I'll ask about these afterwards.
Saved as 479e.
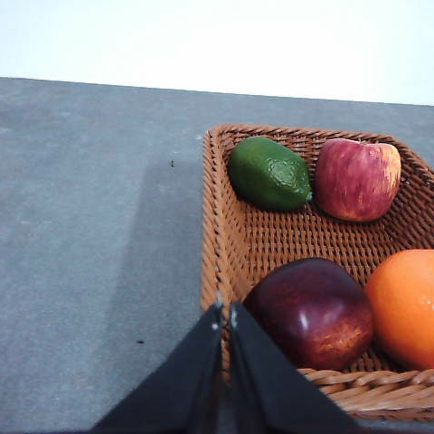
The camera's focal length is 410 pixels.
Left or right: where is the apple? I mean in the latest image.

Right

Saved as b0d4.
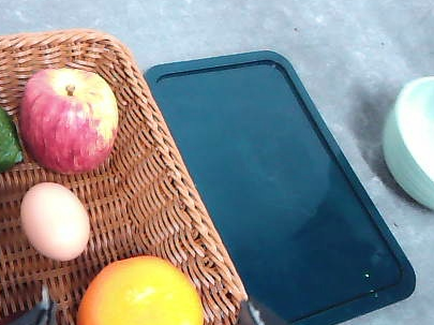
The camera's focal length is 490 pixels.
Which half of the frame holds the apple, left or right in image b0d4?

Left

